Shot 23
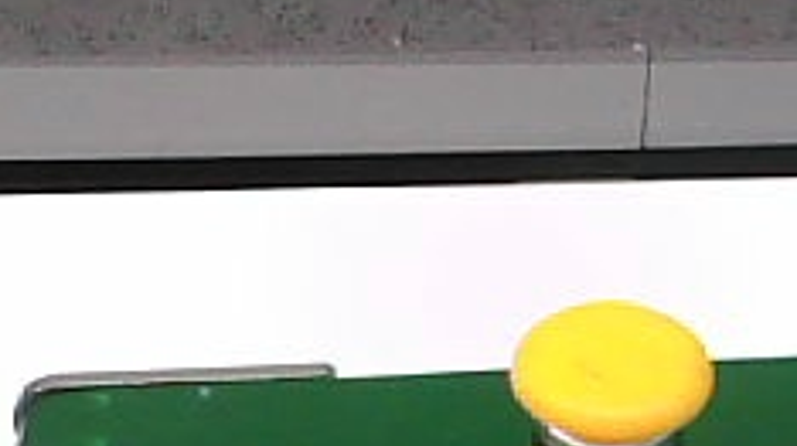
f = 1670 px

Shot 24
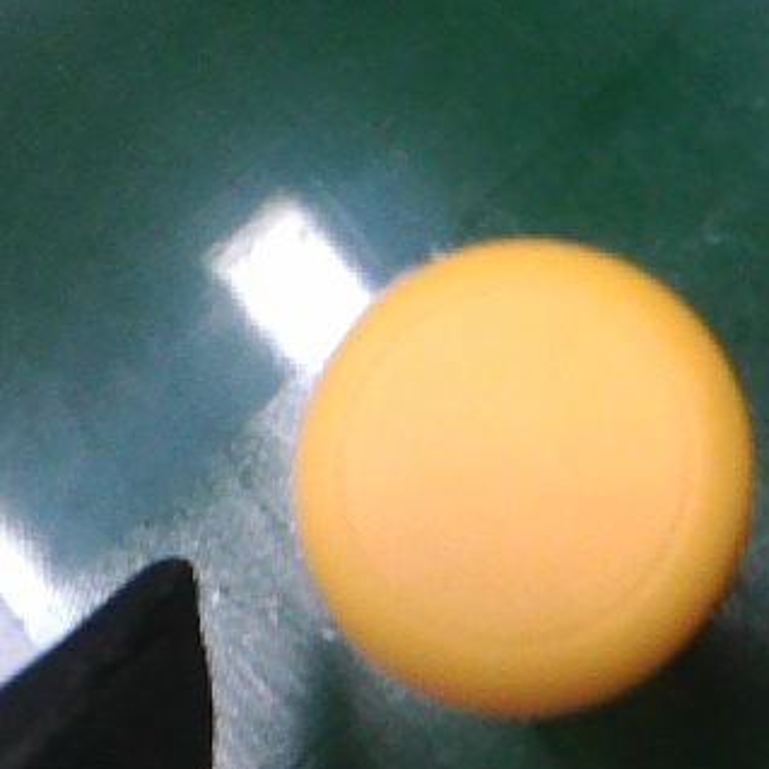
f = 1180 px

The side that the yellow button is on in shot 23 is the right.
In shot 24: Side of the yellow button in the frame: right.
